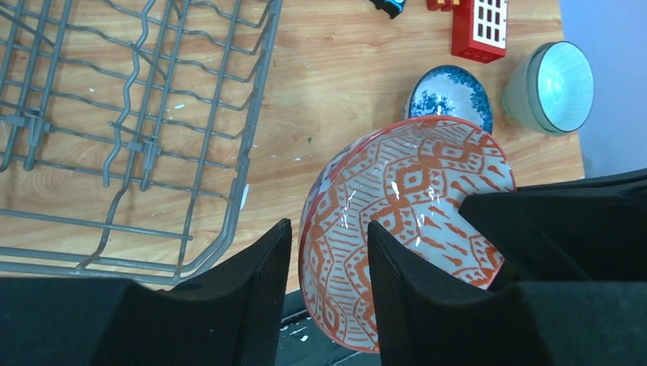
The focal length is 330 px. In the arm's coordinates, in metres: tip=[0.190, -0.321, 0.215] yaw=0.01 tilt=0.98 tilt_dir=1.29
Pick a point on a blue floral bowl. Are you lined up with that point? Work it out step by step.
Blue floral bowl: pixel (448, 94)
Going straight down, the gripper lands at: (314, 224)
Gap right in the image: about 0.227 m
Gap up in the image: about 0.145 m
Image right, in the arm's axes = (cos(yaw), sin(yaw)) = (cos(0.01), sin(0.01)) = (1.000, 0.010)
Image up, in the arm's axes = (-sin(yaw), cos(yaw)) = (-0.010, 1.000)
Move = gap right * image right + gap up * image up = 0.227 * (1.000, 0.010) + 0.145 * (-0.010, 1.000) = (0.226, 0.147) m
Goal = tip + move = (0.190, -0.321) + (0.226, 0.147) = (0.416, -0.174) m
Distance to move = sqrt(0.226^2 + 0.147^2) = 0.270 m
Lined up (within 0.02 m)? 0.270 >= 0.02, so no
